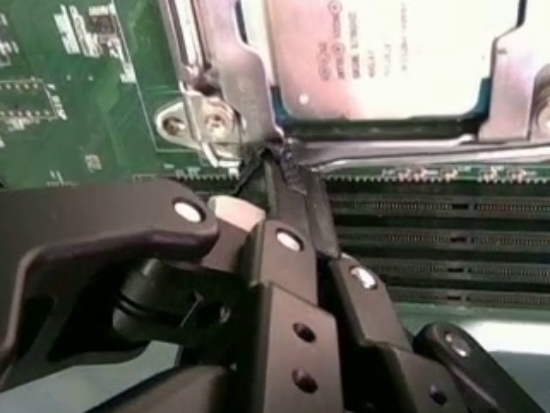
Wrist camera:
Less than 5.3 inches from the camera: is that where the spot at column 182, row 389 is? Yes or no?
Answer: Yes.
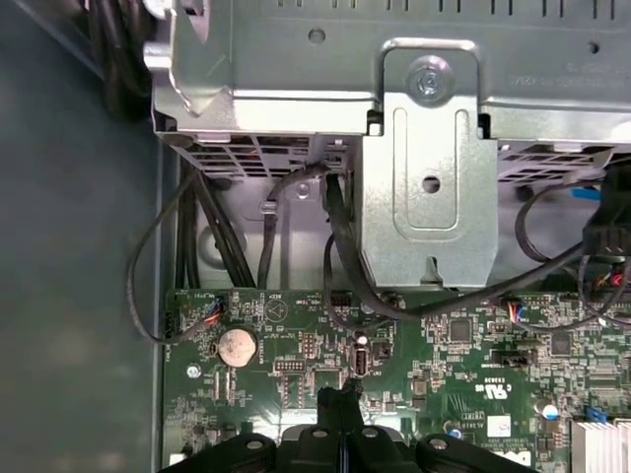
Less than 3 inches from the camera: is that where the spot at column 64, row 394 is? Yes or no?
Answer: No.
